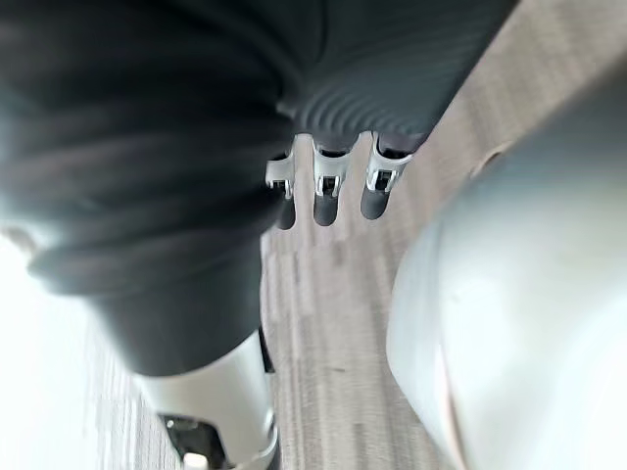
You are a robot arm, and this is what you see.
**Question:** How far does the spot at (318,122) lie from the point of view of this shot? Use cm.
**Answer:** 7.7

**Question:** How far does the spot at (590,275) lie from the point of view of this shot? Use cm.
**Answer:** 9.8

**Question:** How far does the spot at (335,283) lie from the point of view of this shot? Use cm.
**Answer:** 67.8

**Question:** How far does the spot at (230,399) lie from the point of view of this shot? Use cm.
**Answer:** 6.4

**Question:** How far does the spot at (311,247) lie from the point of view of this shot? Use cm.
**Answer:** 73.1

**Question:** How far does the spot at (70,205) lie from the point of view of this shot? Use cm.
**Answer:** 4.3

